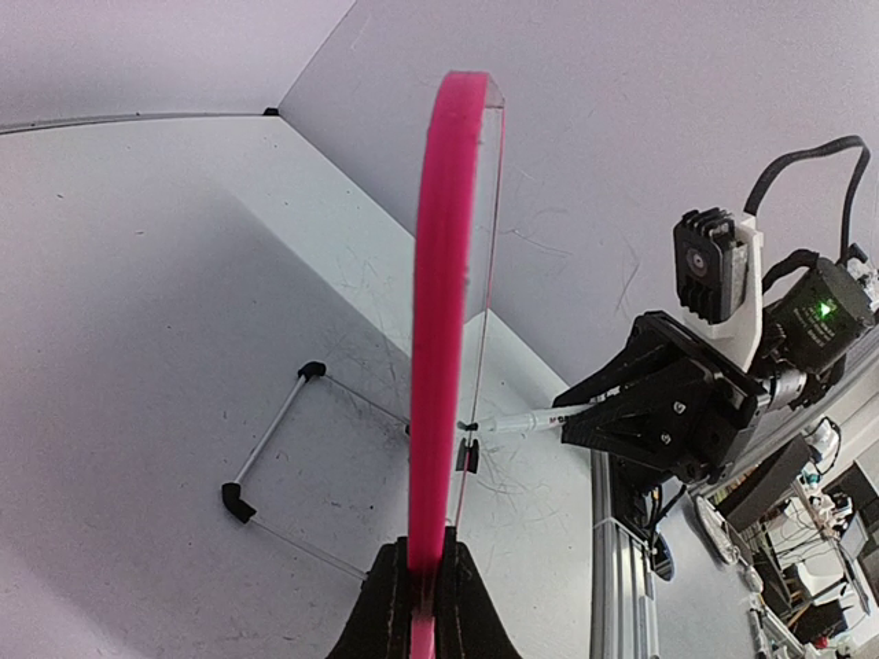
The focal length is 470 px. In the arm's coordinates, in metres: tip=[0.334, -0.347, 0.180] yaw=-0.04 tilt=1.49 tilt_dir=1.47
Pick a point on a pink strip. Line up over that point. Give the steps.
Pink strip: at (453, 136)
Going straight down, the gripper lands: below the picture
Gap right in the picture ≈ -0.050 m
Gap up in the picture ≈ 0.004 m
Picture right, in the arm's axes = (cos(yaw), sin(yaw)) = (cos(-0.04), sin(-0.04)) = (0.999, -0.040)
Picture up, in the arm's axes = (-sin(yaw), cos(yaw)) = (0.040, 0.999)
Move = gap right × picture right + gap up × picture up = -0.050 × (0.999, -0.040) + 0.004 × (0.040, 0.999) = (-0.050, 0.006) m
New position = tip + move = (0.334, -0.347) + (-0.050, 0.006) = (0.284, -0.341) m
Distance to move = √((-0.050)² + 0.006²) = 0.050 m
Lined up already (within 0.02 m)? 0.050 ≥ 0.02, so no
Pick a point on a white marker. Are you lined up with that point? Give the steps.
White marker: at (539, 419)
Going straight down, the gripper lands: below the picture
Gap right in the picture ≈ 0.079 m
Gap up in the picture ≈ 0.109 m
Picture right, in the arm's axes = (cos(yaw), sin(yaw)) = (cos(-0.04), sin(-0.04)) = (0.999, -0.040)
Picture up, in the arm's axes = (-sin(yaw), cos(yaw)) = (0.040, 0.999)
Move = gap right × picture right + gap up × picture up = 0.079 × (0.999, -0.040) + 0.109 × (0.040, 0.999) = (0.083, 0.106) m
New position = tip + move = (0.334, -0.347) + (0.083, 0.106) = (0.417, -0.241) m
Distance to move = √(0.083² + 0.106²) = 0.135 m
Lined up (within 0.02 m)? 0.135 ≥ 0.02, so no
